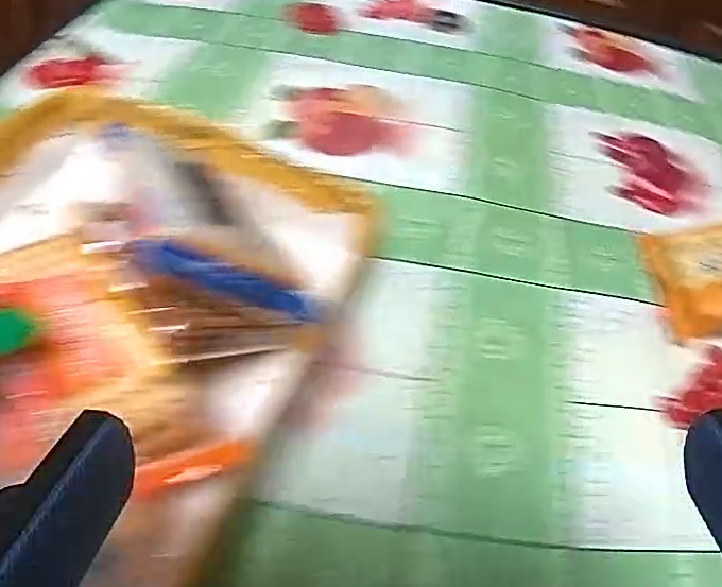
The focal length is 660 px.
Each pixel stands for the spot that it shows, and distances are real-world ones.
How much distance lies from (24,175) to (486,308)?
23.7 centimetres

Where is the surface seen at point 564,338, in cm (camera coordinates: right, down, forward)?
(9.2, 2.1, 28.8)

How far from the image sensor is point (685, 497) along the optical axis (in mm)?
233

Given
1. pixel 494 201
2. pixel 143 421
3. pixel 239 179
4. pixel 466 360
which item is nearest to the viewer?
pixel 143 421

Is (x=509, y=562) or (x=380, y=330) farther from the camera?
(x=380, y=330)

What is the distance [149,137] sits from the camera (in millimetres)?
307

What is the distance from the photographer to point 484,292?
30.3 centimetres

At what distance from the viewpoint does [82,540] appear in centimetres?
8.7

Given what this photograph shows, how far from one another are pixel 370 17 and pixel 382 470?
39.7cm

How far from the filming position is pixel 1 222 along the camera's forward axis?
290mm

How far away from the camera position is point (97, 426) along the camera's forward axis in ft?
0.32

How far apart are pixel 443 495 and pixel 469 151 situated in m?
0.22

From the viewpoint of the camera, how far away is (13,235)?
287 mm

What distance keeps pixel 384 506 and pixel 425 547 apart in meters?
0.02

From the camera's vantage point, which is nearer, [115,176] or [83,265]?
[83,265]

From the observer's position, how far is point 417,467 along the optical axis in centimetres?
23.8

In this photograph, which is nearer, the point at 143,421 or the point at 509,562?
the point at 143,421

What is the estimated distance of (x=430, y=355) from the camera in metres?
0.28

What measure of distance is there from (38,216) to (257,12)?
281 millimetres

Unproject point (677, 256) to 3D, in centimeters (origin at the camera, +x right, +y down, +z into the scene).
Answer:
(16.2, -1.6, 30.7)

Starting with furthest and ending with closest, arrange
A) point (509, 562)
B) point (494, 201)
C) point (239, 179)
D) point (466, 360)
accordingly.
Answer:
point (494, 201), point (239, 179), point (466, 360), point (509, 562)

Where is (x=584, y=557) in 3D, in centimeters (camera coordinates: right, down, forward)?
(7.9, 9.8, 21.5)

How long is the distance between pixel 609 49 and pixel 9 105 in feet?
1.58
